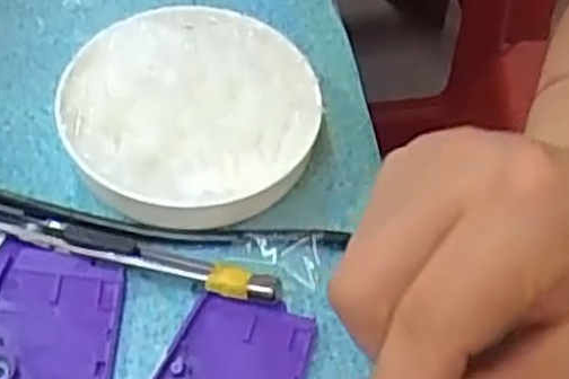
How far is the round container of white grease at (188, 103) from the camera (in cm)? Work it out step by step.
Edges: (53, 115), (322, 115)
Real size ~ 11.5 cm
Size in pixels = 322 - 53 = 269 px
Focal length ~ 830 px
Depth = focal length * real size / size in pixels = 830 * 11.5 / 269 = 35.5 cm
